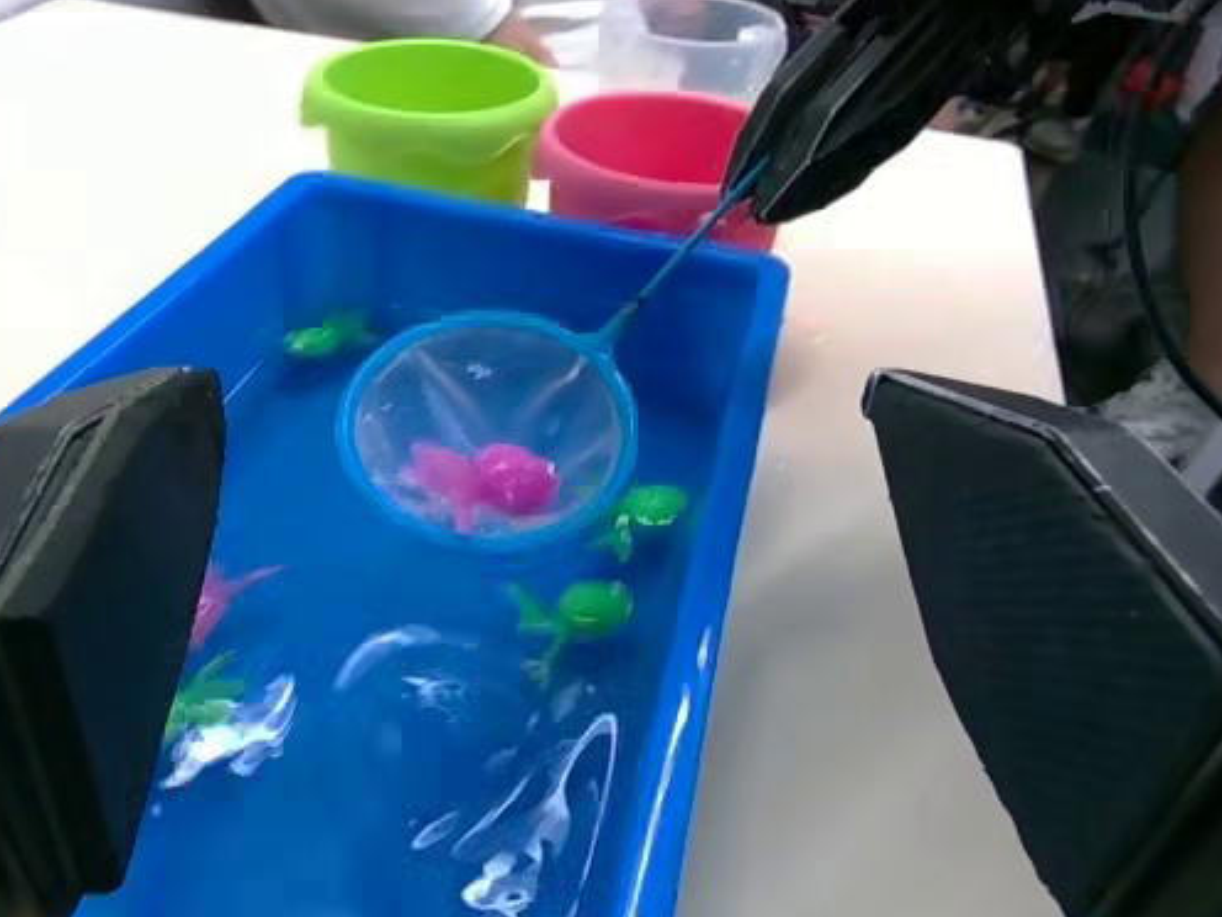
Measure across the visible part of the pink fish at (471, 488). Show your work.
Real size ≈ 4.1 cm
Endpoints: (412, 487), (557, 491)
Apparent size = sqrt((557 - 412)^2 + (491 - 487)^2) = 145 px
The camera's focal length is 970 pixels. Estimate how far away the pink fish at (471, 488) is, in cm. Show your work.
Depth = focal length * real size / apparent size = 970 * 4.1 / 145 = 27.4 cm
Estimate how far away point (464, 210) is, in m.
0.342
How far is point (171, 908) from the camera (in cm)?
21.2
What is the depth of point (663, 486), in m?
0.301
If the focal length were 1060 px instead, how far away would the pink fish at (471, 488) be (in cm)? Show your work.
Depth = focal length * real size / apparent size = 1060 * 4.1 / 145 = 30.0 cm
